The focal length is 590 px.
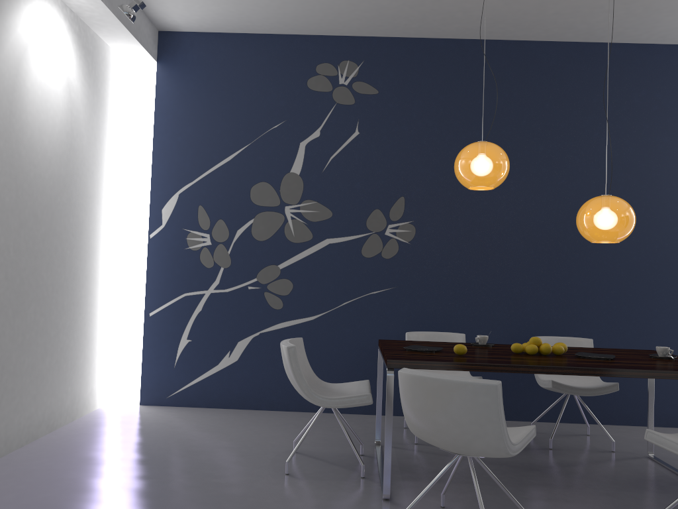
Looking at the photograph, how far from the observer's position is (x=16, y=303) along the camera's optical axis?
389cm

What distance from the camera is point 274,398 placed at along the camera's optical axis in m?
5.37

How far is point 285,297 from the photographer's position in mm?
5409

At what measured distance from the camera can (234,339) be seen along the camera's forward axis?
540cm

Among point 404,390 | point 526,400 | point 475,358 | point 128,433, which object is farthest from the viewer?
point 526,400

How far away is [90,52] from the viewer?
15.8 feet

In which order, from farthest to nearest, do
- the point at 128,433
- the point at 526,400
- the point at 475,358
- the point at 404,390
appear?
the point at 526,400 → the point at 128,433 → the point at 475,358 → the point at 404,390

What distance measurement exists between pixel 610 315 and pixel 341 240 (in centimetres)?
253

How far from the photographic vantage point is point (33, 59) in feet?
13.1

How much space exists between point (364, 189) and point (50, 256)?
268 cm

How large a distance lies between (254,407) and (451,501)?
2.50 meters

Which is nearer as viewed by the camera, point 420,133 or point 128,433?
point 128,433

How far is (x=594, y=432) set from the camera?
5.00 metres

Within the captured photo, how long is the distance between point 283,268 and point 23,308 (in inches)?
86.0

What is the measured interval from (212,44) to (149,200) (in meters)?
1.61

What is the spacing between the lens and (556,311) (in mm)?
5344

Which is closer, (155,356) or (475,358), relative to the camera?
(475,358)

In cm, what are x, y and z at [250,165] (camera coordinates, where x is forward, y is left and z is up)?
(547, 82, 83)

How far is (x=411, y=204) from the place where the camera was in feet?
17.8

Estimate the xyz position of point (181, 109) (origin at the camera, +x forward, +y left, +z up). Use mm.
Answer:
(5507, 1481, 1363)

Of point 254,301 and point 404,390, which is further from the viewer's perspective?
point 254,301

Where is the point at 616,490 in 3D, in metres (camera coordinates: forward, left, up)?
(3.58, -1.69, -1.44)

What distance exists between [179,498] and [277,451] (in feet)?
3.37
